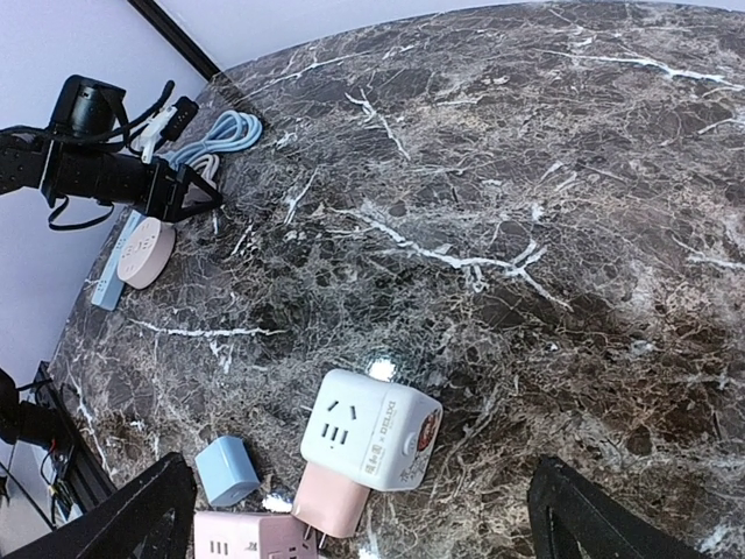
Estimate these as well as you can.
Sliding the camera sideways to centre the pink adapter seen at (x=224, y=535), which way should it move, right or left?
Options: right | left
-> left
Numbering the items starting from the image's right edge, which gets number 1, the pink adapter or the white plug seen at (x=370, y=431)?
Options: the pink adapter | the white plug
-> the white plug
